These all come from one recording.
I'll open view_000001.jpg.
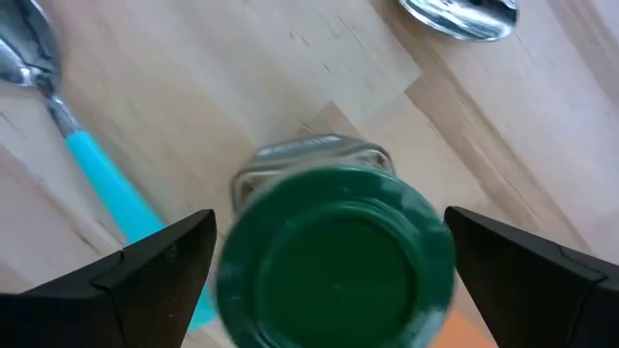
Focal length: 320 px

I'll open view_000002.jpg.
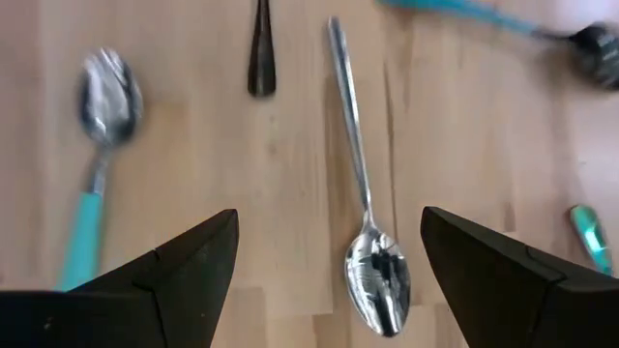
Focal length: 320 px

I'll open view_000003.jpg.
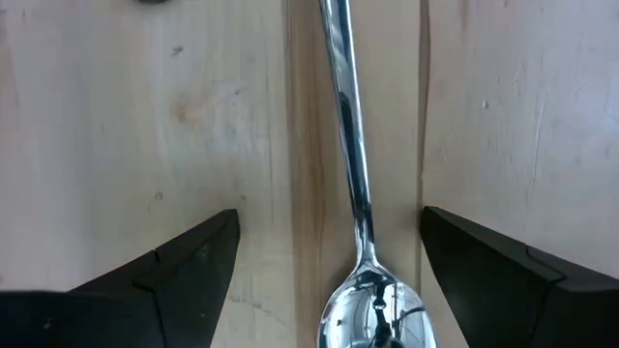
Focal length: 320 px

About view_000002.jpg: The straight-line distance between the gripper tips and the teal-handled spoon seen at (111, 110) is 15.9 centimetres.
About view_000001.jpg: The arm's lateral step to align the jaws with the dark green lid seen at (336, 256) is 0.5 centimetres to the left.
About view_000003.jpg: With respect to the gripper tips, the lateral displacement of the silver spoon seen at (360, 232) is 0.7 centimetres to the right.
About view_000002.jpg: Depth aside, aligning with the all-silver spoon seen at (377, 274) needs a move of 3.1 centimetres to the right and 6.9 centimetres down.
